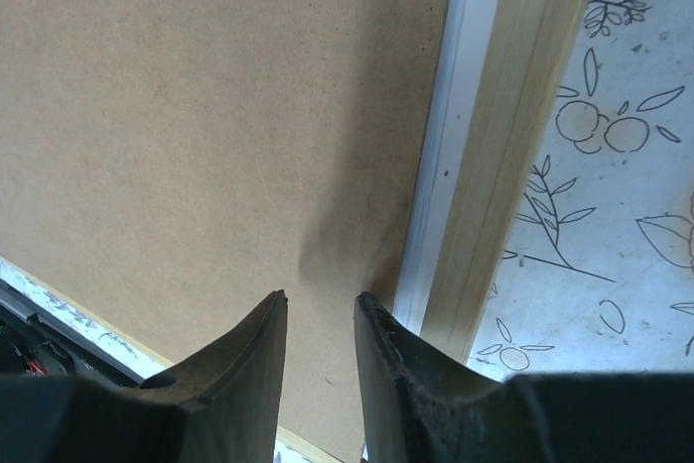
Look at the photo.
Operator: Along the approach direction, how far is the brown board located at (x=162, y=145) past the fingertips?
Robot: Still 5.5 cm.
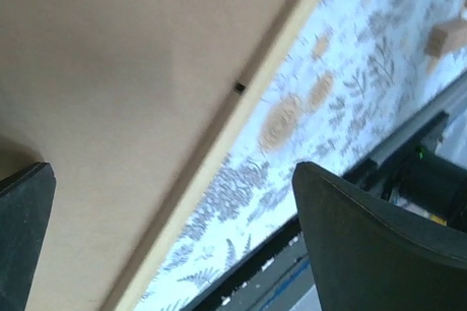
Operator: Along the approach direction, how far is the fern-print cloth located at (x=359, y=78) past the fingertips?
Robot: Still 14.6 cm.
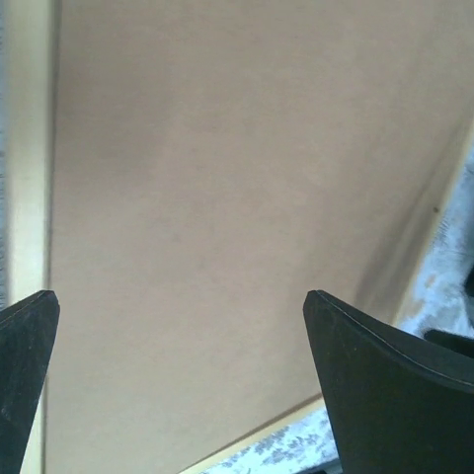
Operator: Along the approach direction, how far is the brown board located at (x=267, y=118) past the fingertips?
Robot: Still 12.2 cm.
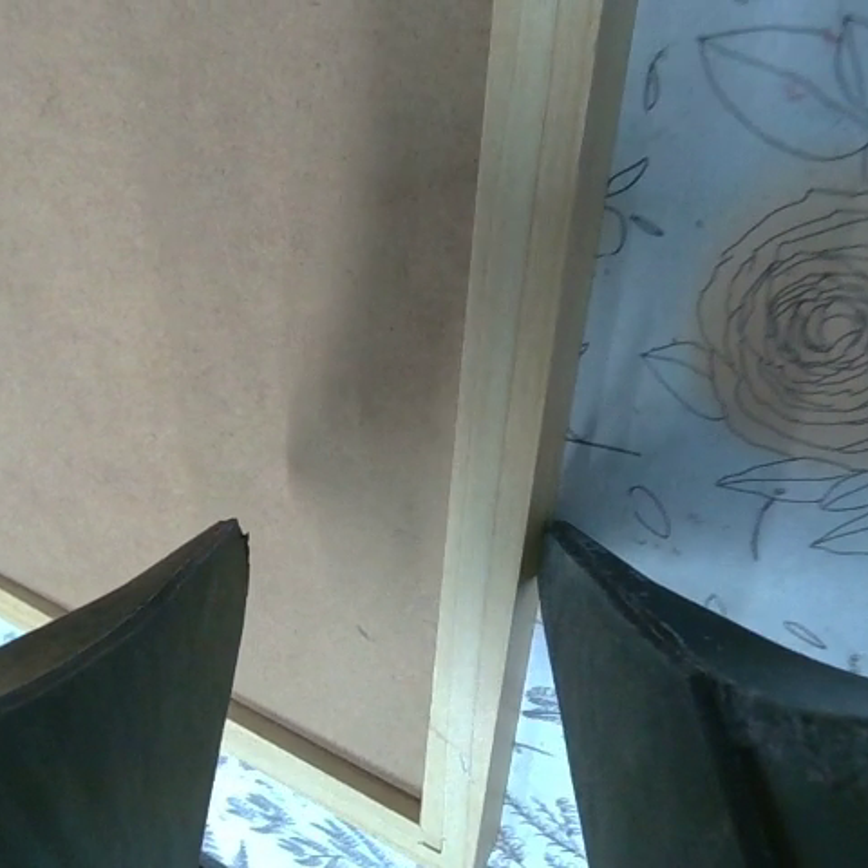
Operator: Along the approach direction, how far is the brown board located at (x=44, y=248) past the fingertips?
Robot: Still 7.1 cm.
